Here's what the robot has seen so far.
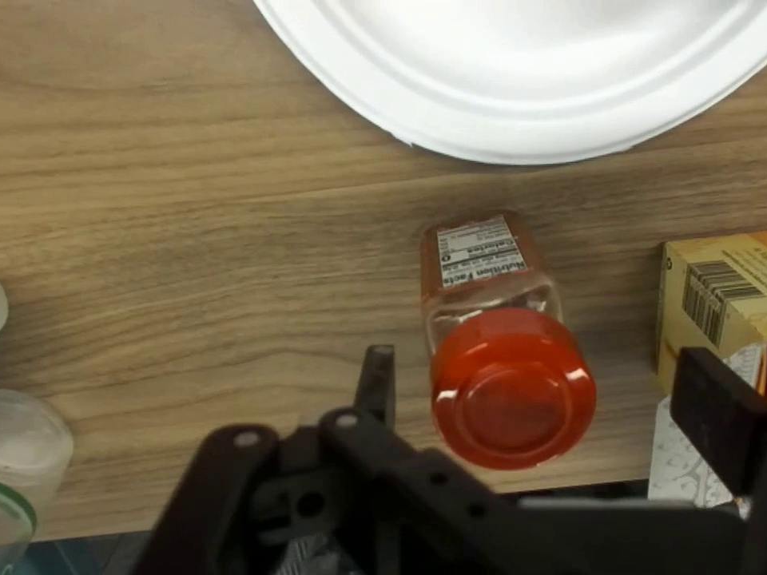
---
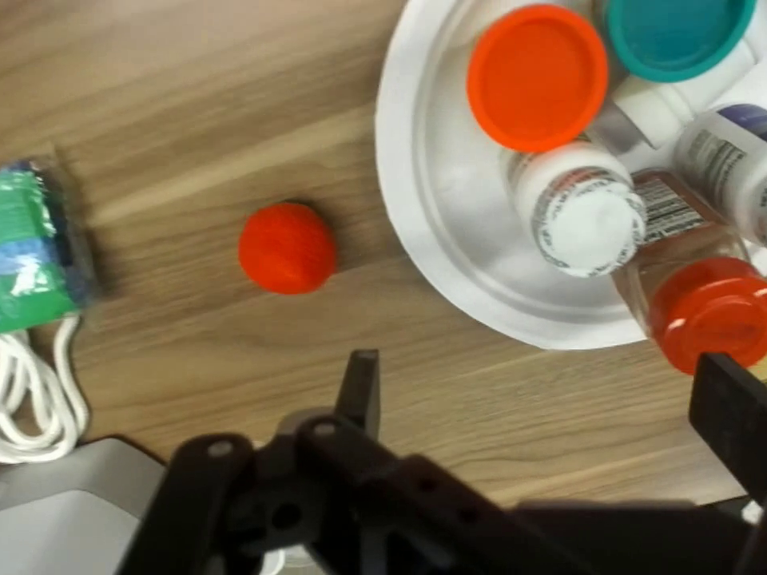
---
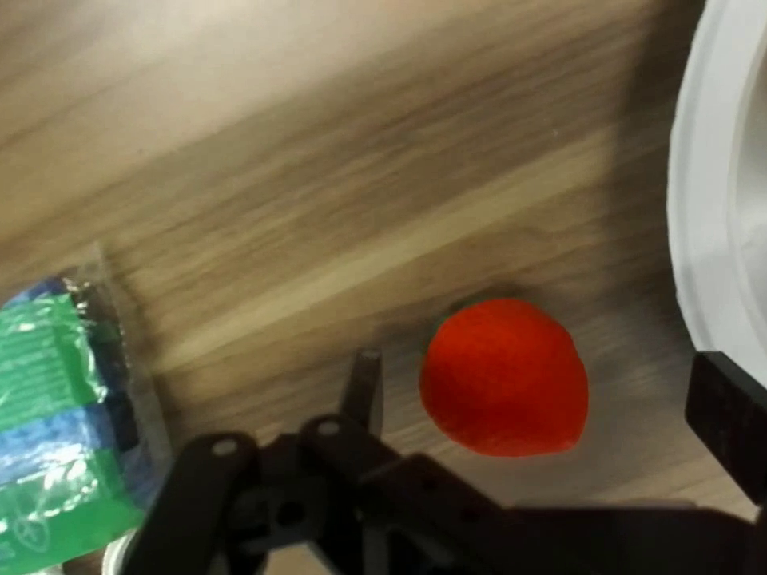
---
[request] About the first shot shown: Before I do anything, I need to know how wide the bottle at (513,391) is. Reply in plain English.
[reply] Close to 1.4 inches.
